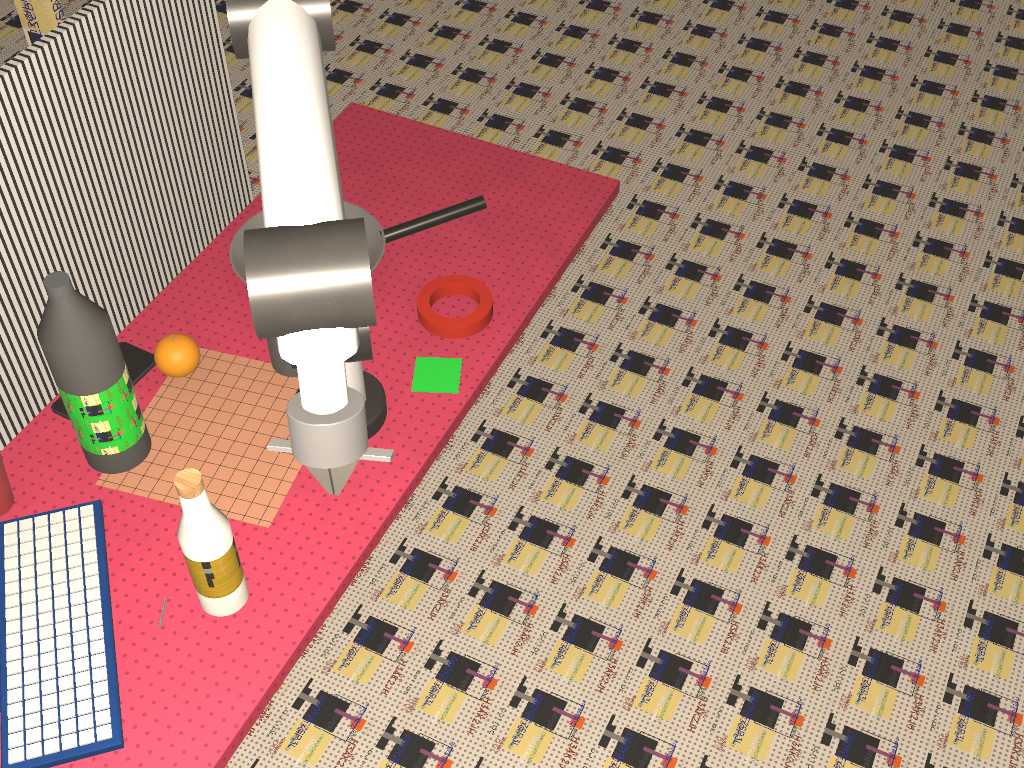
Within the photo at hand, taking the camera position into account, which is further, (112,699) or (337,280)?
(112,699)

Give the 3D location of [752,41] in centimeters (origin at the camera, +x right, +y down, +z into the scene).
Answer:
(76.0, -108.2, 386.6)

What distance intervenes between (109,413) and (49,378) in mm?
670

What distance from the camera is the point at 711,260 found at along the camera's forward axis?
3.155 meters

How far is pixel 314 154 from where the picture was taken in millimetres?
1127

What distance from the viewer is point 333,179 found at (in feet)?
3.699

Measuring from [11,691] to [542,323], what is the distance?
1.791 meters

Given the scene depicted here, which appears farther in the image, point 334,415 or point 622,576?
point 622,576

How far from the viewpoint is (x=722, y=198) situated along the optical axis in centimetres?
332.8

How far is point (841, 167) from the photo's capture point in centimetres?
342.2

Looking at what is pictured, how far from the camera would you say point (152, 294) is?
2.357 metres

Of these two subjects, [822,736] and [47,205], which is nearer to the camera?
[47,205]

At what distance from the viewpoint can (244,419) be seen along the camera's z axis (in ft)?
5.608

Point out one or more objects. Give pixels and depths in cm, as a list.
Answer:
- keyboard (57, 640): 145.1 cm
- tile (437, 375): 176.4 cm

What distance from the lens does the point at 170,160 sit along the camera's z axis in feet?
7.454

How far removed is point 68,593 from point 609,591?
1.231 m

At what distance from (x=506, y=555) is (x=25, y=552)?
1.169m

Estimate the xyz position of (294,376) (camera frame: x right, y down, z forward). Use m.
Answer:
(-0.313, -0.011, 1.763)
